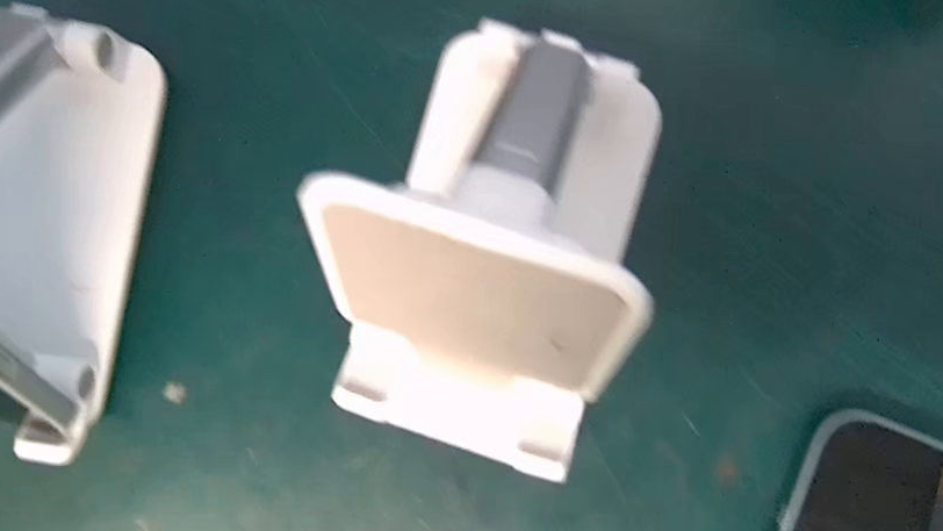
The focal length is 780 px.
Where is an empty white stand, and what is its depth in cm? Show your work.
Position in the image: (486, 264)
Edge pixels: (315, 174), (647, 291)
Apparent size = √((647 − 315)² + (291 − 174)²) = 352 px
Physical size ≈ 6.2 cm
Depth = focal length × physical size / apparent size = 780 × 6.2 / 352 = 13.7 cm
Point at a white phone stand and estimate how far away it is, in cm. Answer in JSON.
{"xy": [37, 215], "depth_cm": 23.3}
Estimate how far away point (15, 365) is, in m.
0.19
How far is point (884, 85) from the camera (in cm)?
23.0
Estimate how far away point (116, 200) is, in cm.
23.2
